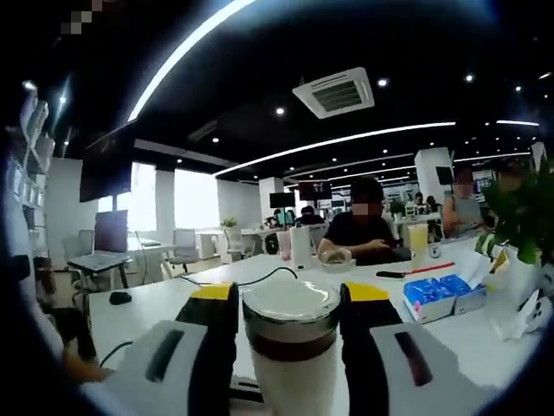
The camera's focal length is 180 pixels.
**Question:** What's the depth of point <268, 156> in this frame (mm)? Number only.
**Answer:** 4907

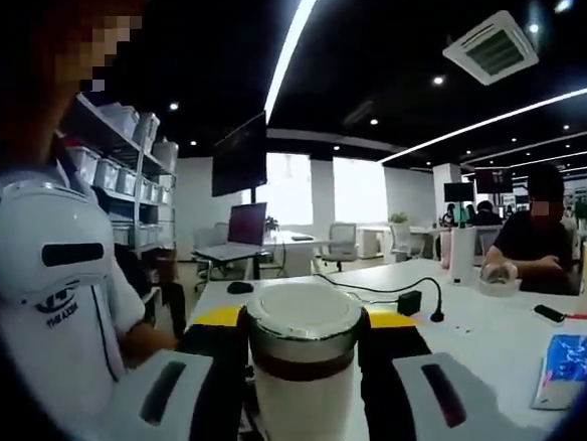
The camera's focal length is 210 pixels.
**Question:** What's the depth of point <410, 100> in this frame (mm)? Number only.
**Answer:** 2758

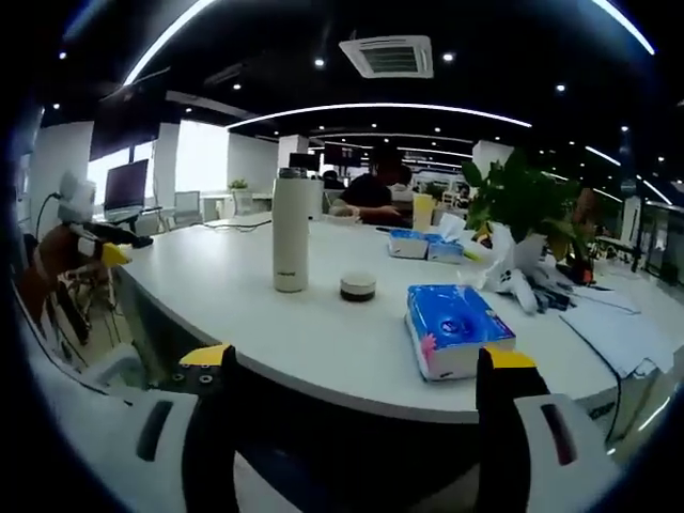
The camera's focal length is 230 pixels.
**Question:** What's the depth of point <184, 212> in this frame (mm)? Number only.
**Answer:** 2590

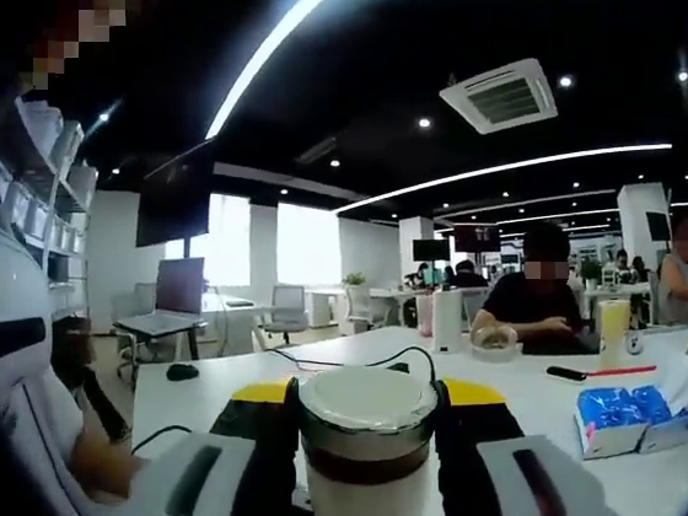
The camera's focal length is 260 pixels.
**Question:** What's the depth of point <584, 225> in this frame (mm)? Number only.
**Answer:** 3977

